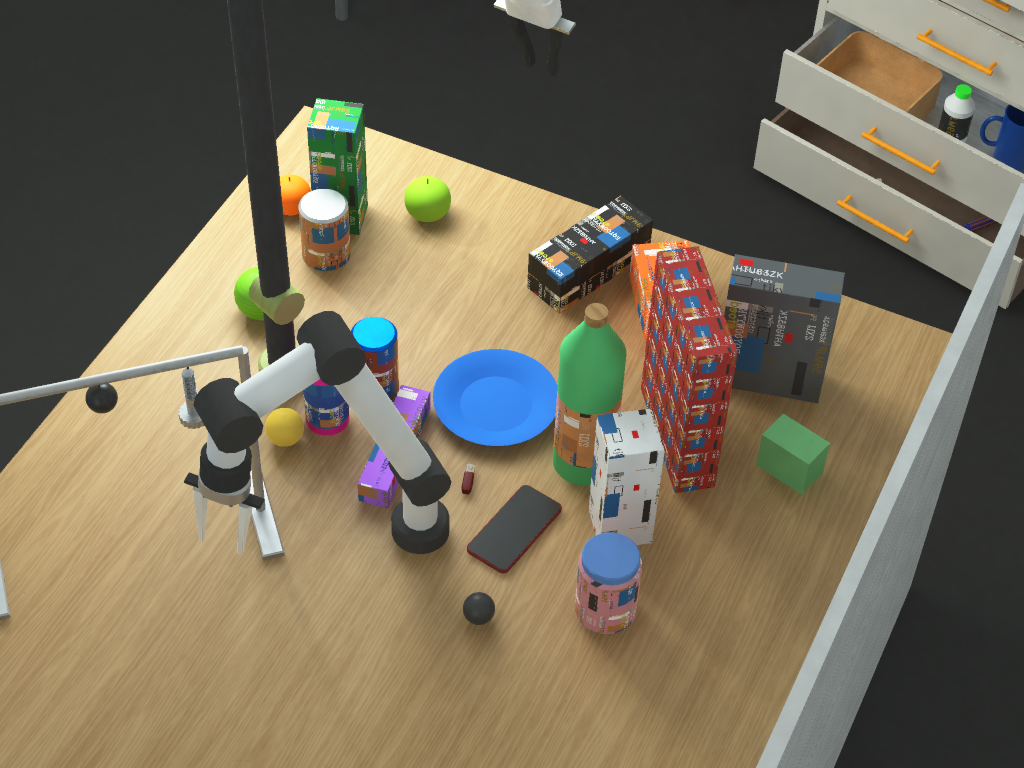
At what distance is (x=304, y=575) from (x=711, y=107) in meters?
1.941

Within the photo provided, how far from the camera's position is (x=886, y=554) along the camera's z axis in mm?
2579

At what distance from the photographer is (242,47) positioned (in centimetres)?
240.4

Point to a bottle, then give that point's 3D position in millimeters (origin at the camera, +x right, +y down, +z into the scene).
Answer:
[586, 391], at (98, 10, 2632)

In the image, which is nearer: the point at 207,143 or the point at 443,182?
the point at 443,182

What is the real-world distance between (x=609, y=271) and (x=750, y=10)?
65.12 inches

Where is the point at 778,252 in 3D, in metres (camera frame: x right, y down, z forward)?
(0.533, -0.263, 3.995)

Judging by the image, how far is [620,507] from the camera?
2.646 metres

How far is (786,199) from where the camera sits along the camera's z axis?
4.094 metres

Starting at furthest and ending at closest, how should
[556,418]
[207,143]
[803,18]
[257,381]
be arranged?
[803,18] → [207,143] → [556,418] → [257,381]

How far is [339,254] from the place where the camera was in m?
3.017

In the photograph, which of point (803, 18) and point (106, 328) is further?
point (803, 18)

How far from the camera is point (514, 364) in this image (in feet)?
9.545

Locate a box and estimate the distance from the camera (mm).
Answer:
[587,254], 2972 mm

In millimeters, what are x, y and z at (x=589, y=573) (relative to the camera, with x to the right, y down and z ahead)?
(99, 241, 2542)

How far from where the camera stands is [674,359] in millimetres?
2671

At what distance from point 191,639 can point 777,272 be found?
36.96 inches

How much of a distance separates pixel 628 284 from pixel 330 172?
18.94 inches

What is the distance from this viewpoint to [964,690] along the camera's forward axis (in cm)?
334.1
